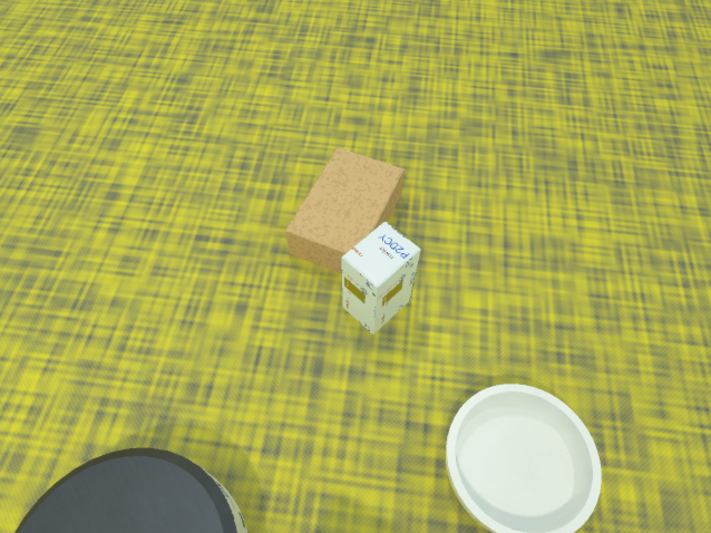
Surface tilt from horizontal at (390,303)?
approximately 90°

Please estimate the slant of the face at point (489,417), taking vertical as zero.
approximately 90°

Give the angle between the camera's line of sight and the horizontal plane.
approximately 59°

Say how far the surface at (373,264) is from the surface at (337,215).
approximately 5.6 centimeters

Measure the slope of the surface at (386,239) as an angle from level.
approximately 0°

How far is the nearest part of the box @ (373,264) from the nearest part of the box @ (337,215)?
approximately 0.6 centimeters

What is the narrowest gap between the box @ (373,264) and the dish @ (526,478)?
approximately 5.6 centimeters

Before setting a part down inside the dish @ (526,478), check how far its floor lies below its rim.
approximately 1.4 centimeters

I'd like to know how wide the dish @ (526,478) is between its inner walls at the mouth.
approximately 5.6 centimeters

